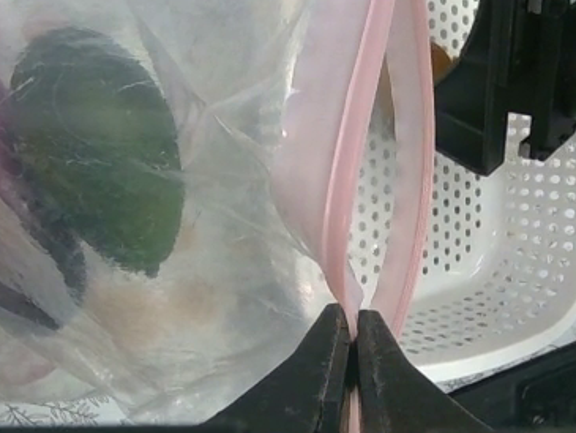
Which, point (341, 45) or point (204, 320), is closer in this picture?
point (341, 45)

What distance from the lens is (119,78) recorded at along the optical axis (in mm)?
334

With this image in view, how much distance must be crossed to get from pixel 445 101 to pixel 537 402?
0.30m

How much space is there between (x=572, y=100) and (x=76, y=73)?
0.25 metres

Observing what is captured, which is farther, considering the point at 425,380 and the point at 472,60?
the point at 472,60

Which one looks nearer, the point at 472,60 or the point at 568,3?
the point at 568,3

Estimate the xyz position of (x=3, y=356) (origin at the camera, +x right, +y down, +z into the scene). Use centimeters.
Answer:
(-13.9, 6.9, 31.7)

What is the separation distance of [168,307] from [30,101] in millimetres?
125

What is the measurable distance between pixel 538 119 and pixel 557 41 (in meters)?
0.04

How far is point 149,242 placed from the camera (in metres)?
0.34

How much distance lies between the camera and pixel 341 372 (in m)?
0.10

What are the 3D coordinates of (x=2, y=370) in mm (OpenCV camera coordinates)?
(-140, 76, 317)

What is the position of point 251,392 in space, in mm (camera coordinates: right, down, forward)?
(-5, 26, 92)

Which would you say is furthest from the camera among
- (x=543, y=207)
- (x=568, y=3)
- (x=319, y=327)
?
(x=543, y=207)

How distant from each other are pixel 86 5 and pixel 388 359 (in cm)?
28.9

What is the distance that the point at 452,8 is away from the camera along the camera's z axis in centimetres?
44.1

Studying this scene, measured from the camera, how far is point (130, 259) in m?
0.34

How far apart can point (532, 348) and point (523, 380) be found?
134mm

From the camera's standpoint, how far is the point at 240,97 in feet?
1.14

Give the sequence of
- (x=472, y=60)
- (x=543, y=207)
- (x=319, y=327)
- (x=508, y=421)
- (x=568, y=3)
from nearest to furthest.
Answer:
(x=319, y=327) → (x=568, y=3) → (x=472, y=60) → (x=543, y=207) → (x=508, y=421)

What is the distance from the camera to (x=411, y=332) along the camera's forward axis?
386 mm

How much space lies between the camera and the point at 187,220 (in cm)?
35.2

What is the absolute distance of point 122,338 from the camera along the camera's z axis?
340mm
